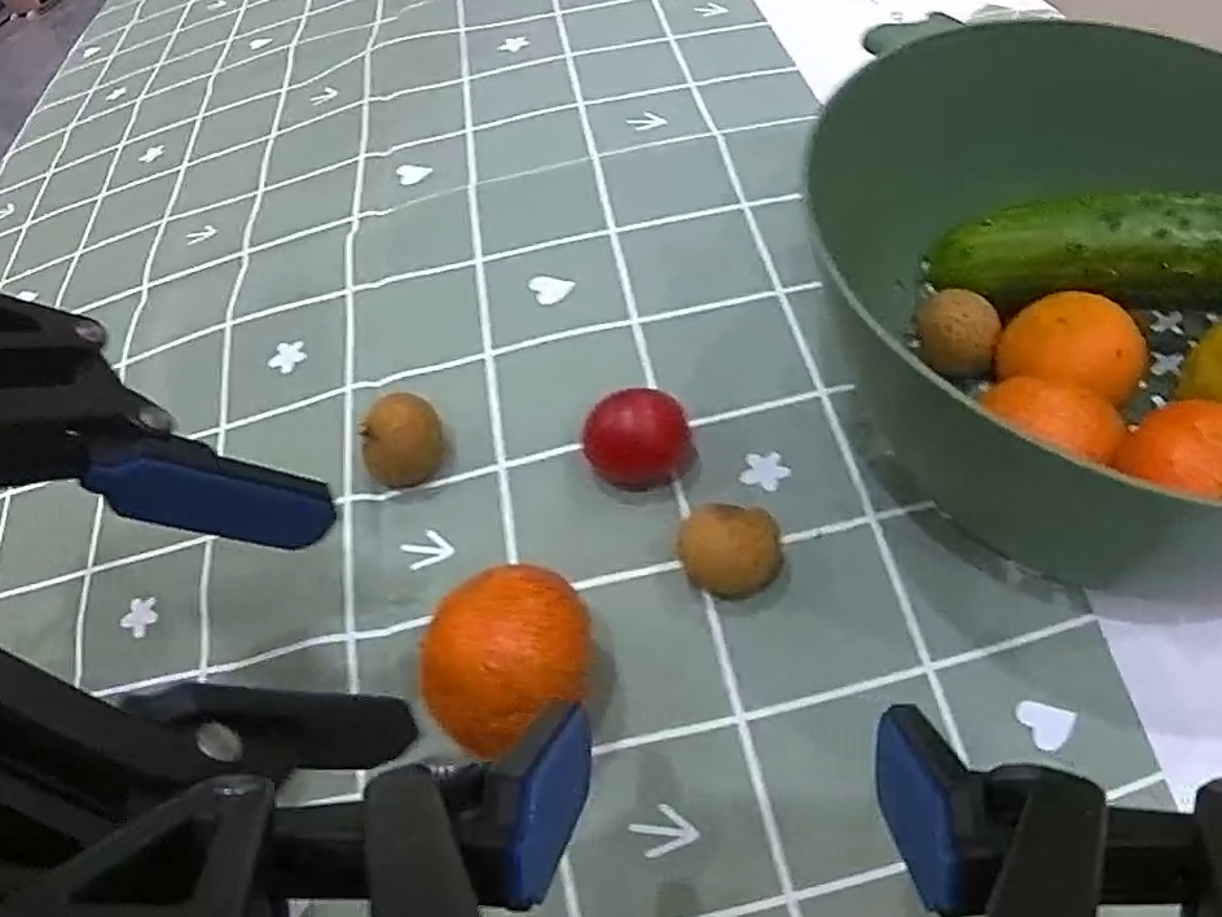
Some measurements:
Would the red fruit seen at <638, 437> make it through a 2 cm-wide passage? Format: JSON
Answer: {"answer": false}
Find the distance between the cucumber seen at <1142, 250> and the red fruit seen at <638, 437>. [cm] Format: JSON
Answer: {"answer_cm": 15.6}
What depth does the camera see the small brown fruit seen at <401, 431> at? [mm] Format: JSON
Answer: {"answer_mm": 268}
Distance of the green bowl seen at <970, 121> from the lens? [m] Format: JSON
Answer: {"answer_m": 0.290}
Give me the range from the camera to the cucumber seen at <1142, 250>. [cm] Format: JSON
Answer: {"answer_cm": 26.2}
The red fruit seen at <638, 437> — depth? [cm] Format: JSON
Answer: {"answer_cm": 26.4}
